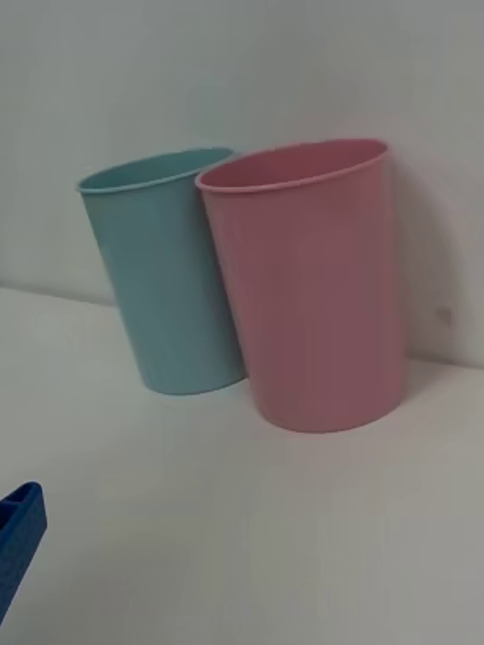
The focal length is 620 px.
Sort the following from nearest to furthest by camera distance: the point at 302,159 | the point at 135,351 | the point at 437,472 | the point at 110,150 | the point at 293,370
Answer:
the point at 437,472
the point at 293,370
the point at 302,159
the point at 135,351
the point at 110,150

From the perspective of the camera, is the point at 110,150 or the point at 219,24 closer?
the point at 219,24

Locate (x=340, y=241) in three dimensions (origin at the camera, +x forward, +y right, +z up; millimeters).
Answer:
(458, 73, 60)

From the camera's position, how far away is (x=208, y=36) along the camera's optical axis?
0.61 metres

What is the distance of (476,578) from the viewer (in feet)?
1.21

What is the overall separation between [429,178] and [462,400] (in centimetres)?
19.8

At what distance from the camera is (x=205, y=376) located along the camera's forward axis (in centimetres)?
64.3

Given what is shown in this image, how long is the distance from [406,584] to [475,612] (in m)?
0.04

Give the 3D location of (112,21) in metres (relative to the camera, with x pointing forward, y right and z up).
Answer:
(0.688, -0.144, 0.335)

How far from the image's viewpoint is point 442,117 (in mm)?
501

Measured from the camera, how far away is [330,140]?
0.57 meters

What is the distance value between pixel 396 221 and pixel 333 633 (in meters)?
0.36

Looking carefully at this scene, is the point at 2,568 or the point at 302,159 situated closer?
the point at 2,568

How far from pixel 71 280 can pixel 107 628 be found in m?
0.66

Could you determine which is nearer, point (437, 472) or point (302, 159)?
point (437, 472)

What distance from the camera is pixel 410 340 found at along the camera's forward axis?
62.3 cm

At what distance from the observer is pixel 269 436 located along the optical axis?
1.808ft

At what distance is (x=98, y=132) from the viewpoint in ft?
2.56

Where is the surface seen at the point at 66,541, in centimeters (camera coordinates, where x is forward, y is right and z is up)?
(47.3, -13.2, -16.6)

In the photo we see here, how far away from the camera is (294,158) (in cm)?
58.5

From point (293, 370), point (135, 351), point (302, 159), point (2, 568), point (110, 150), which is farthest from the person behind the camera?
point (110, 150)

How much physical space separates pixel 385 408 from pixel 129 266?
26.9cm

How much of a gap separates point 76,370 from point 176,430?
0.702 feet
